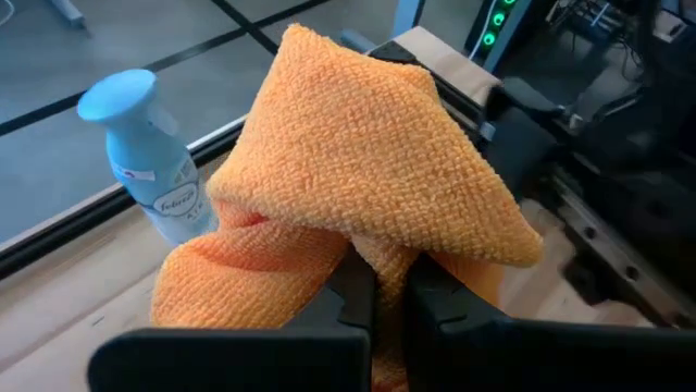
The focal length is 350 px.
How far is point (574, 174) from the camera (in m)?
0.16
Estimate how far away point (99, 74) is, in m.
1.72
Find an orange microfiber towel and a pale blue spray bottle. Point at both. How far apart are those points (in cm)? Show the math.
Orange microfiber towel: pixel (370, 163), depth ≈ 8.7 cm
Pale blue spray bottle: pixel (147, 163), depth ≈ 26.7 cm
Offset across the image ≈ 16.1 cm
Depth offset = 26.7 − 8.7 = 18.0 cm
Straight-line distance = √(offset across the image² + depth offset²) = √(16.1² + 18.0²) = 24.1 cm
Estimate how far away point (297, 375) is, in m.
0.04
